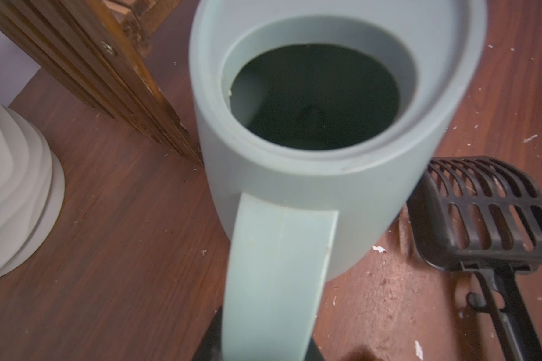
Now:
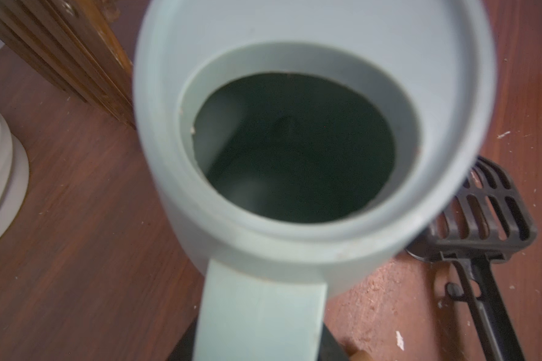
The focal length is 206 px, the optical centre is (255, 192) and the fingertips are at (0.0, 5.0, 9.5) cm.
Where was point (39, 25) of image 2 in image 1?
[79, 57]
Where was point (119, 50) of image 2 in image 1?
[150, 80]
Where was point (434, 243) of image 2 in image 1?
[454, 253]
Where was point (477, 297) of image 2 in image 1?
[501, 309]
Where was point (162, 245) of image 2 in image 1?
[185, 252]
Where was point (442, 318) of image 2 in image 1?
[463, 329]
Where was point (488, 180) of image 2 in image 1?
[512, 188]
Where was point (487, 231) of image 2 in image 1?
[511, 242]
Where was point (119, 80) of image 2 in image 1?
[147, 103]
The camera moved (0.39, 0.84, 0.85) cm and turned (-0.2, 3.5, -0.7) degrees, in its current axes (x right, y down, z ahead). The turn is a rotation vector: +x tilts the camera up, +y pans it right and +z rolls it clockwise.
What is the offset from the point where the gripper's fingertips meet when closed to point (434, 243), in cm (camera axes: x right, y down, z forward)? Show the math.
Same point in image 1: (454, 253)
Lens distortion: small
Corrected for the turn = (454, 253) rotated by (0.2, -3.5, 0.7) degrees = (430, 251)
Disparity in y = 251 - 243 = 8 px, too small to triangulate
Depth ≈ 16.4 cm
Right of the camera ≈ 14.3 cm
Down from the camera ≈ 3.7 cm
From the fingertips = (right, down, depth) - fingertips = (14.3, 3.7, 16.4) - (0.0, 5.0, 9.5) = (14.3, -1.3, 6.9) cm
Between the fingers? no
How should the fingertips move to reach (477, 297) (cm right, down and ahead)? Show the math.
Same point in image 1: (501, 309)
Lens distortion: small
Corrected for the turn = (501, 309) rotated by (0.2, -3.5, 0.7) degrees = (471, 303)
Disparity in x = 471 - 477 = -6 px, too small to triangulate
Depth ≈ 16.4 cm
Right of the camera ≈ 17.8 cm
Down from the camera ≈ 7.8 cm
From the fingertips = (right, down, depth) - fingertips = (17.8, 7.8, 16.4) - (0.0, 5.0, 9.5) = (17.8, 2.8, 6.9) cm
Between the fingers? no
